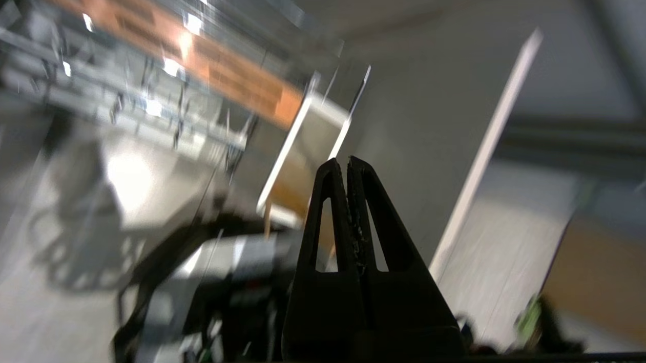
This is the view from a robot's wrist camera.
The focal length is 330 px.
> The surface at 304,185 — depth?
50.3 cm
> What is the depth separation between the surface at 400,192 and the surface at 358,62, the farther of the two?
19.7 cm
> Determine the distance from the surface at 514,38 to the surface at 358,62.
28.6 cm
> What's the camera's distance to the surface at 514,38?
35.6 cm
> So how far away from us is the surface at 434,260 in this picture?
32.7 cm
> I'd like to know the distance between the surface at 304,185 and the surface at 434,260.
23.5 cm
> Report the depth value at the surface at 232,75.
42.8 cm
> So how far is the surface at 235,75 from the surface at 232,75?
0.4 cm
